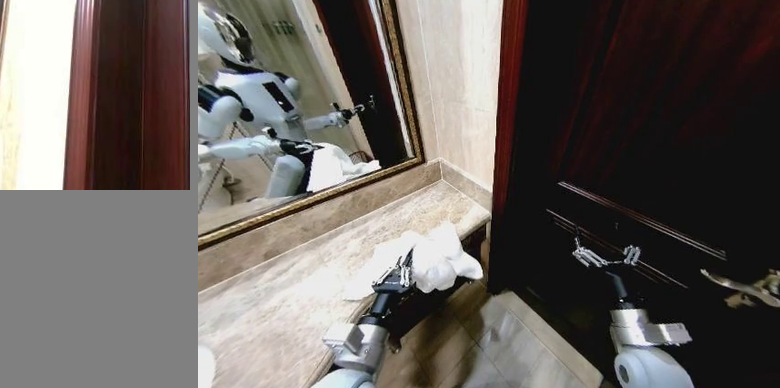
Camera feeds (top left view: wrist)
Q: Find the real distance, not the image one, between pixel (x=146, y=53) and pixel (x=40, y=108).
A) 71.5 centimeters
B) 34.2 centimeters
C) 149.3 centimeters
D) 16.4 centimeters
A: B
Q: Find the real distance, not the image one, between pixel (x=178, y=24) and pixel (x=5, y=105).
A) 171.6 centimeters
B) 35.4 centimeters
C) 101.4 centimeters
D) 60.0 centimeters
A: D
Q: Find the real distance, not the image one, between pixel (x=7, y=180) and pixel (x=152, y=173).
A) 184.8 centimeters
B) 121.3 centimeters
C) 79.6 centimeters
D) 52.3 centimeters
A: D
